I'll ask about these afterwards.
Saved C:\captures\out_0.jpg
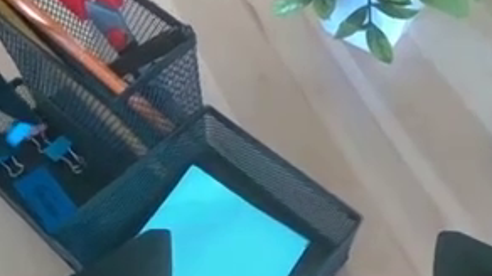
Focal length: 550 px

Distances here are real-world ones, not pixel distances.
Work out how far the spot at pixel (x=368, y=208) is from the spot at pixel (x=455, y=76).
About 12.3 cm.
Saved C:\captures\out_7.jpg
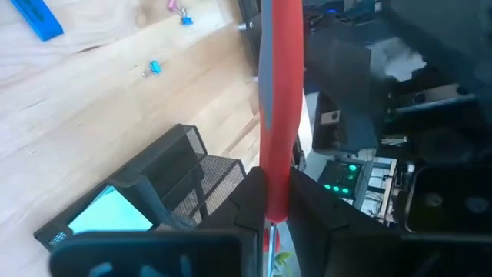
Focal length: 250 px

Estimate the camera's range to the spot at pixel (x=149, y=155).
Roughly 31.7 cm from the viewpoint.
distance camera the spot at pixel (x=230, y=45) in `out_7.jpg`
I'd estimate 44.8 cm.
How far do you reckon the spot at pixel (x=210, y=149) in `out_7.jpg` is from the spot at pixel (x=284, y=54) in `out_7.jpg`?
I'd say 37.4 cm.
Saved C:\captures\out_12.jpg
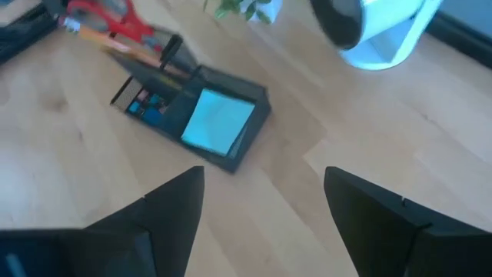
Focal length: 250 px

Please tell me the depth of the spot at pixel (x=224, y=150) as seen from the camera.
I'd estimate 31.9 cm.
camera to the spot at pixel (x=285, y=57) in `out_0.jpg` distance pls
Maybe 37.9 cm.
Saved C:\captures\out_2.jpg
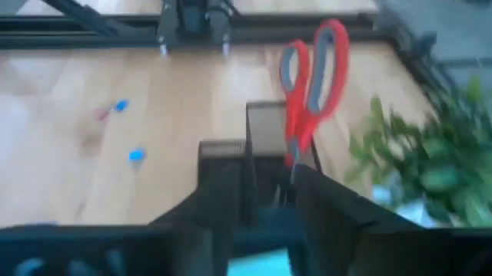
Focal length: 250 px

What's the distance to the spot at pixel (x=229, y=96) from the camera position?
Depth: 37.4 cm.
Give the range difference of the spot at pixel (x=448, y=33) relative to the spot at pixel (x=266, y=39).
Roughly 167.2 cm farther from the camera.
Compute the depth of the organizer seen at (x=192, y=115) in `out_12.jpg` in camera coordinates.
Approximately 34.5 cm.
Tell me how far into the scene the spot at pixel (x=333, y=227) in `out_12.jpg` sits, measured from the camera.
Roughly 26.9 cm from the viewpoint.
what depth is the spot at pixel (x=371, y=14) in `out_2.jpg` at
48.8 cm from the camera.
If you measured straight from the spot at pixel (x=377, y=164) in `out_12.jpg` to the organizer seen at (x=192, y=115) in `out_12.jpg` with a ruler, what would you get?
They're about 24.0 cm apart.
